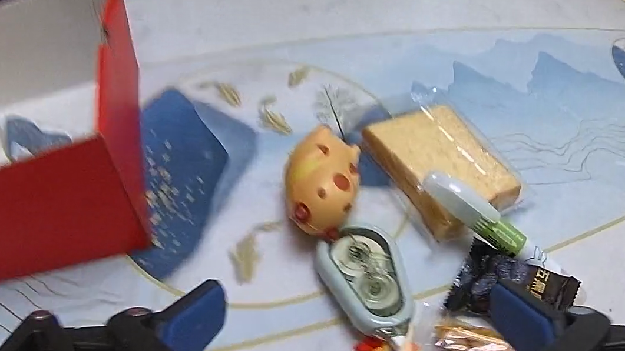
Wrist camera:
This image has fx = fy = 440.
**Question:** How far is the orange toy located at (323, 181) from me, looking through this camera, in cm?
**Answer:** 25.6 cm

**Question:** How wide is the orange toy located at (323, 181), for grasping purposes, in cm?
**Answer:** 4.9 cm

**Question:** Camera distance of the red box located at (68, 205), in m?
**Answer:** 0.206 m

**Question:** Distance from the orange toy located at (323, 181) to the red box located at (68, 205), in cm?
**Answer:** 15.0 cm

